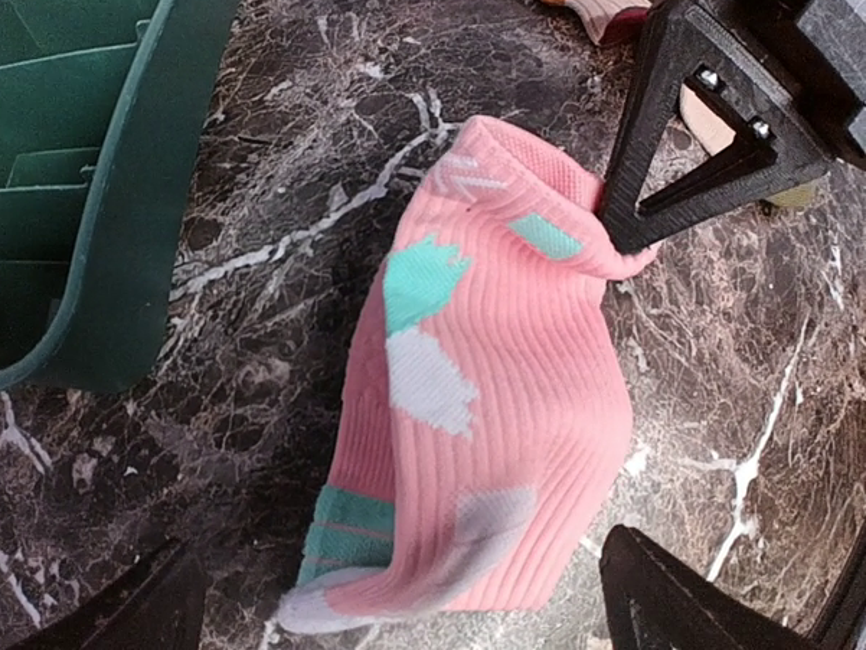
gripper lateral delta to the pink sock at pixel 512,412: right: 0.031 metres
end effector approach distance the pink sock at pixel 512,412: 0.049 metres
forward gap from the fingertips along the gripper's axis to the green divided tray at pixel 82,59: 0.105 metres
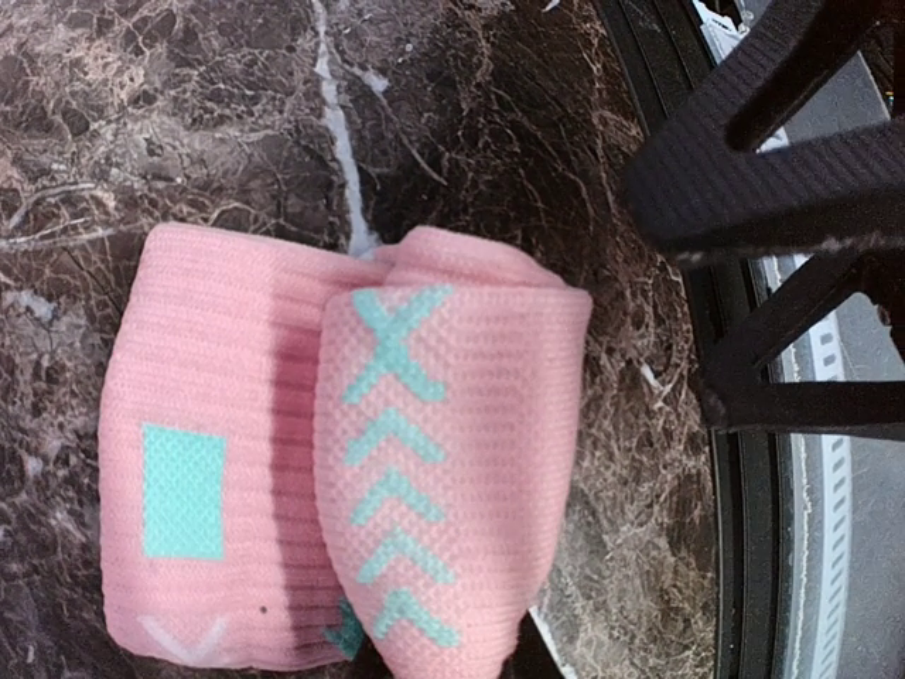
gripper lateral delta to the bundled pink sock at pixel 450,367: left: 0.001 metres
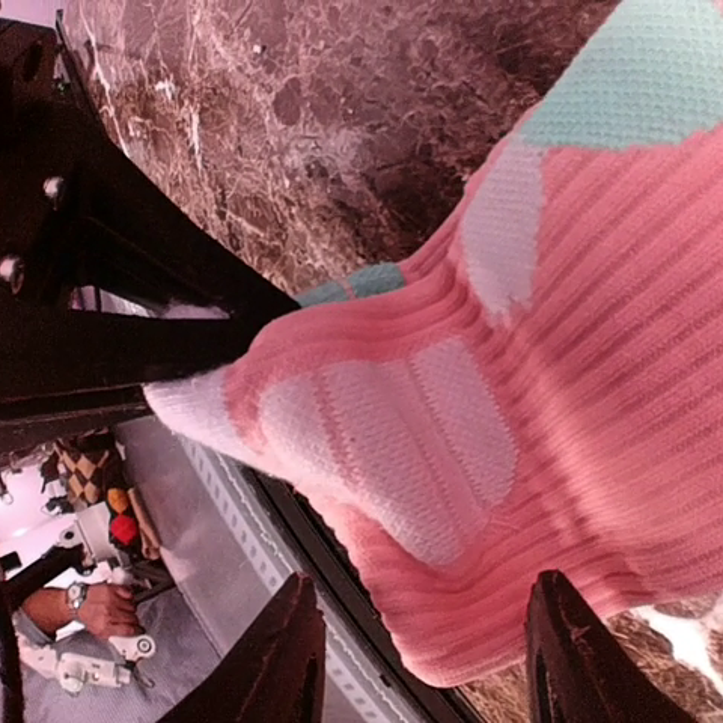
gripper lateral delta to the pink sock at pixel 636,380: right: 0.035 metres
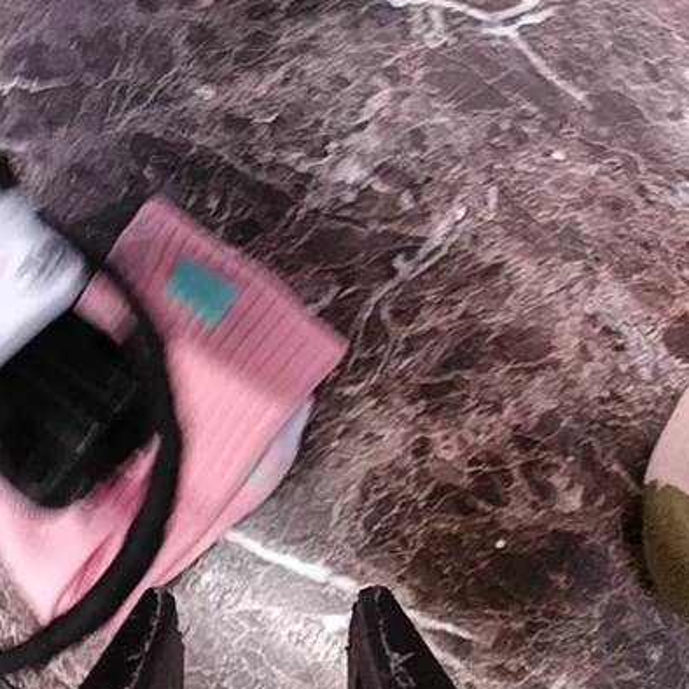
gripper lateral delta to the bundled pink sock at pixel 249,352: left: 0.004 metres
